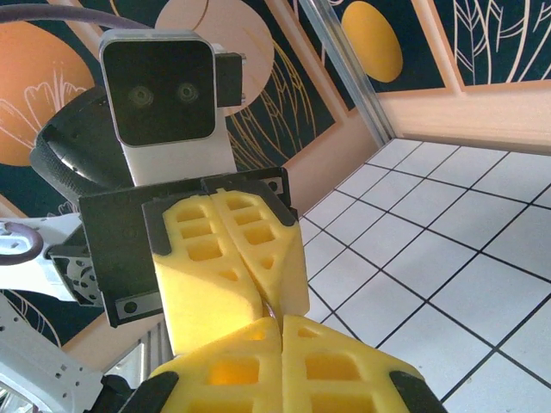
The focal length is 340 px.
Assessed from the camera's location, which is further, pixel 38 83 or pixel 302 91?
pixel 302 91

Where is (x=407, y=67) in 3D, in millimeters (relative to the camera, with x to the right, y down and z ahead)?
(262, -282, 669)

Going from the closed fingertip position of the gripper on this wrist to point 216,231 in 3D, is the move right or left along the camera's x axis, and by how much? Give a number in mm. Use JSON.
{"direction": "left", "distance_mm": 23}

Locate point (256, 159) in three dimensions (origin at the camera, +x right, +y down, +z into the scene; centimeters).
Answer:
(-4.3, -11.8, 79.8)

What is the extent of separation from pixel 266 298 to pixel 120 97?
0.103 m

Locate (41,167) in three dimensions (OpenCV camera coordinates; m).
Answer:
(-0.151, -0.028, 0.218)

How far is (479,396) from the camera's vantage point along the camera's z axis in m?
0.332

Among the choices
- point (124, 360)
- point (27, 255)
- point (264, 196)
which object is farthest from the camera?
point (124, 360)

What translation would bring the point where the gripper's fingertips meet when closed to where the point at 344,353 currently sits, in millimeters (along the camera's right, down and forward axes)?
(12, -5, -23)

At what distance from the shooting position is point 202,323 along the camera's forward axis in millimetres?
102

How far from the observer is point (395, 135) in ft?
2.843

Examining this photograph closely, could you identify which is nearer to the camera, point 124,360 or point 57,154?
point 57,154

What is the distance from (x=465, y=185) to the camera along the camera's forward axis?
22.29 inches

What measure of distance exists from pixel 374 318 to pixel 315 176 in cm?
45.1

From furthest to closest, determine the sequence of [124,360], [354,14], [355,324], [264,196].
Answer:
[124,360], [354,14], [355,324], [264,196]

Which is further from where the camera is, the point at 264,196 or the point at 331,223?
the point at 331,223

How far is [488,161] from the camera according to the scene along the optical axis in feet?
1.894

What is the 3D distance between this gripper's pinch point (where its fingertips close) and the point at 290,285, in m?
0.017

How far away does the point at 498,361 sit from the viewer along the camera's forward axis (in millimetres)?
346

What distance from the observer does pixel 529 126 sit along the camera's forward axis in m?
0.532

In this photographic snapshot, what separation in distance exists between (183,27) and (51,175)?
0.577 m

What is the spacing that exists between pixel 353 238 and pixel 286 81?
395mm

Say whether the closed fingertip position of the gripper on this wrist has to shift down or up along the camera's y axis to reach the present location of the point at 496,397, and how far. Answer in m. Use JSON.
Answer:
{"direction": "down", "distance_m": 0.147}

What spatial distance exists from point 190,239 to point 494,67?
587mm

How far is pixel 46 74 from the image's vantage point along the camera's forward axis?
62.5cm

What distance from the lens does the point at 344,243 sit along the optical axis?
64.0cm

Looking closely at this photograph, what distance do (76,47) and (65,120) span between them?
55.9 cm
